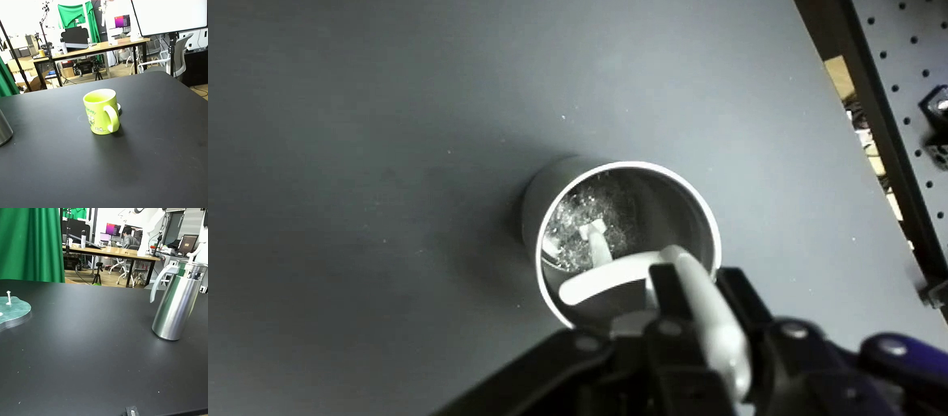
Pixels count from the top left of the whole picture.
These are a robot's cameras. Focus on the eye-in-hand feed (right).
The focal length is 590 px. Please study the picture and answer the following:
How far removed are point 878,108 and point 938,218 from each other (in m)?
0.112

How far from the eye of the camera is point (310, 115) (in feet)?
1.530

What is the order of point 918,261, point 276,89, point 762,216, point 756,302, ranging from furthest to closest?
point 918,261 → point 762,216 → point 276,89 → point 756,302

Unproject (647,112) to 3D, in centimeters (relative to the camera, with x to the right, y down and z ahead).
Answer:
(5.8, -7.8, 49.1)

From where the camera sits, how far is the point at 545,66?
18.89 inches

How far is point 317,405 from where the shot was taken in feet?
1.593

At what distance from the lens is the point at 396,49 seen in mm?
468

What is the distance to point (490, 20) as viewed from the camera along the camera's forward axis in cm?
47.3

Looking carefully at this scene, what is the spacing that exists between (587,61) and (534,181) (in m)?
0.107

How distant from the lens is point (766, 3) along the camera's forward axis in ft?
1.615

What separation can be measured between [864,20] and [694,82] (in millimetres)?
153

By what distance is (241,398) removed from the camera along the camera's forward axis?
47.9 cm

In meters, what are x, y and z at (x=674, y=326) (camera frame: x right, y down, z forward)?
(0.021, 0.026, 0.127)

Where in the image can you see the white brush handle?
(609,277)

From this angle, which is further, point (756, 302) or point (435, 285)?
point (435, 285)

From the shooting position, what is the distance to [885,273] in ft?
1.714

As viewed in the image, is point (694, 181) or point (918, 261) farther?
point (918, 261)

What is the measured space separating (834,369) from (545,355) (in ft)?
0.175
